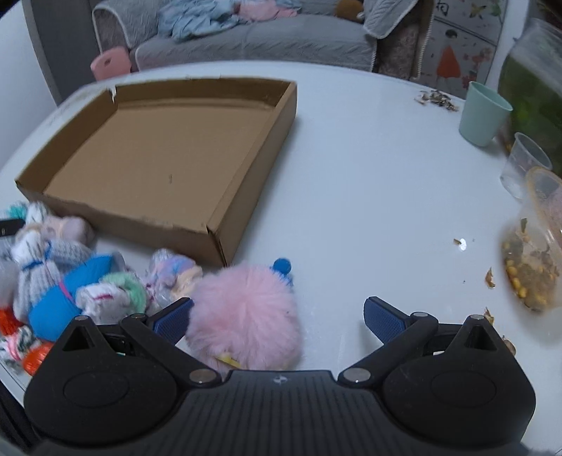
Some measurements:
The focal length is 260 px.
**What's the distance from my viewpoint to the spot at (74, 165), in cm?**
27.7 cm.

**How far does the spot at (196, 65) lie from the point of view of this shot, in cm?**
Roughly 44.3 cm from the viewpoint.

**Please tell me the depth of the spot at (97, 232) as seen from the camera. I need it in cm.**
About 21.4 cm.

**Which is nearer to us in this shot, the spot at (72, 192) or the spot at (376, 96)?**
The spot at (72, 192) is nearer the lens.

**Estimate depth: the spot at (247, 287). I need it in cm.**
12.8 cm or so.

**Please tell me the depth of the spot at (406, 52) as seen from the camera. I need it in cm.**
Estimated at 81.4 cm.

